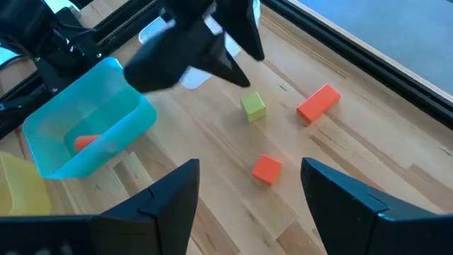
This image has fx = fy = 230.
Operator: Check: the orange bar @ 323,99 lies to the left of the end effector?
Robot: nope
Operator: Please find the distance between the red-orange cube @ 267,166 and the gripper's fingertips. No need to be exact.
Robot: 207 mm
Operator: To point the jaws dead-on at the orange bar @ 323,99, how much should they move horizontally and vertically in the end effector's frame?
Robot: right 128 mm and down 25 mm
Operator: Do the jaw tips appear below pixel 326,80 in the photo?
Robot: yep
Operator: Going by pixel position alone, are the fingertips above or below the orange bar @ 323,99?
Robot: below
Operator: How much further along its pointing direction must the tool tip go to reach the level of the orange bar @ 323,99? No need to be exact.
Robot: 242 mm
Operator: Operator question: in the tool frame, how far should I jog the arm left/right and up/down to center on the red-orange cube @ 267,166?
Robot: right 40 mm and down 102 mm
